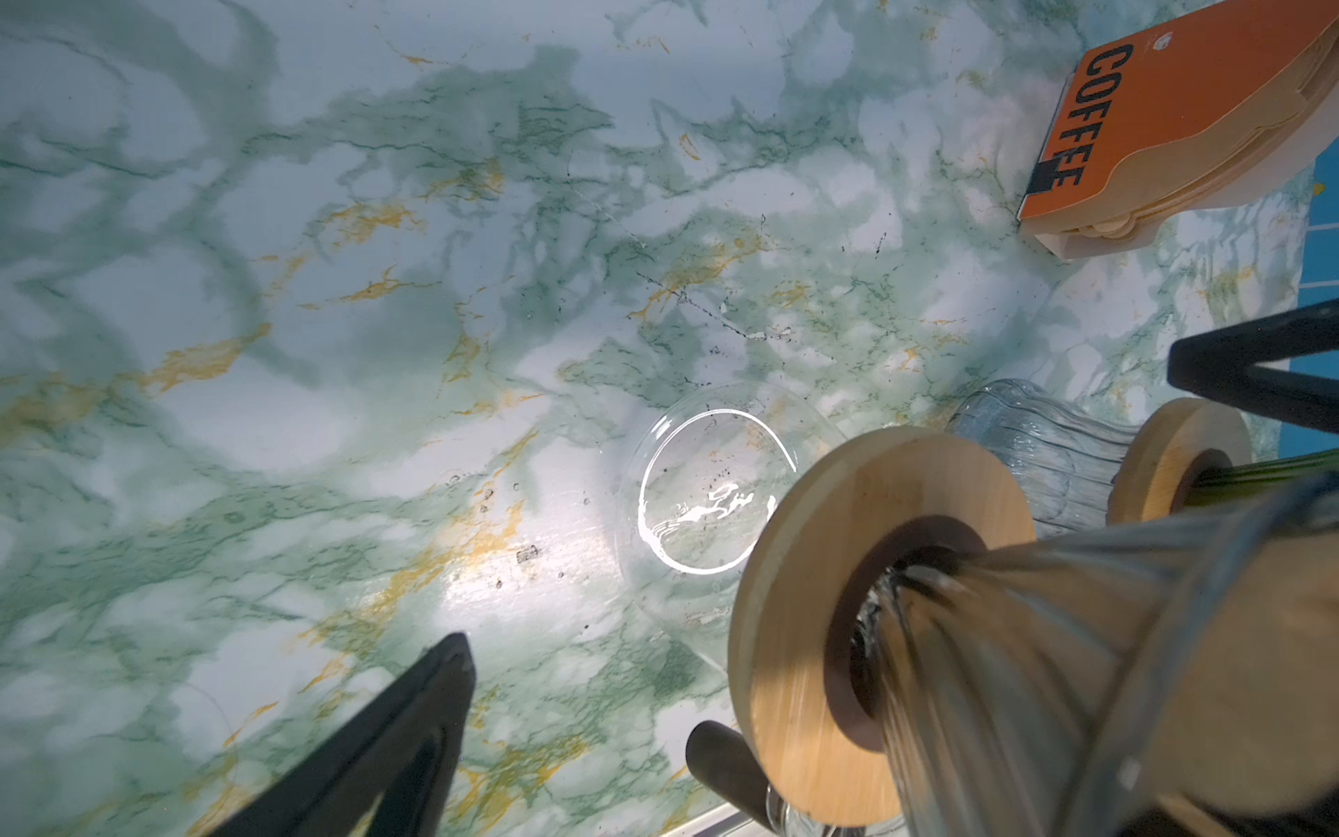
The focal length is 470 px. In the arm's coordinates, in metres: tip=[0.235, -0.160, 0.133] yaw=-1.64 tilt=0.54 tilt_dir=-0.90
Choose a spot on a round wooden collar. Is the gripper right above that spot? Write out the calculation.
Round wooden collar: at (797, 616)
Going straight down, the gripper lands at: (578, 482)
Error right in the picture ≈ 0.028 m
Error up in the picture ≈ -0.001 m
Picture right, in the arm's axes = (cos(yaw), sin(yaw)) = (cos(-1.64), sin(-1.64)) = (-0.069, -0.998)
Picture up, in the arm's axes = (-sin(yaw), cos(yaw)) = (0.998, -0.069)
Move = error right · picture right + error up · picture up = 0.028 · (-0.069, -0.998) + (-0.001) · (0.998, -0.069) = (-0.003, -0.028) m
New position = tip + move = (0.235, -0.160) + (-0.003, -0.028) = (0.232, -0.188) m
Distance to move = √((-0.003)² + (-0.028)²) = 0.028 m
Lined up (within 0.02 m)? 0.028 ≥ 0.02, so no
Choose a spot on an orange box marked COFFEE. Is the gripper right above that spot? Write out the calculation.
Orange box marked COFFEE: at (1174, 123)
Going straight down, the gripper lands at: (578, 482)
Error right in the picture ≈ 0.292 m
Error up in the picture ≈ 0.159 m
Picture right, in the arm's axes = (cos(yaw), sin(yaw)) = (cos(-1.64), sin(-1.64)) = (-0.069, -0.998)
Picture up, in the arm's axes = (-sin(yaw), cos(yaw)) = (0.998, -0.069)
Move = error right · picture right + error up · picture up = 0.292 · (-0.069, -0.998) + 0.159 · (0.998, -0.069) = (0.139, -0.302) m
New position = tip + move = (0.235, -0.160) + (0.139, -0.302) = (0.374, -0.462) m
Distance to move = √(0.139² + (-0.302)²) = 0.332 m
Lined up (within 0.02 m)? 0.332 ≥ 0.02, so no
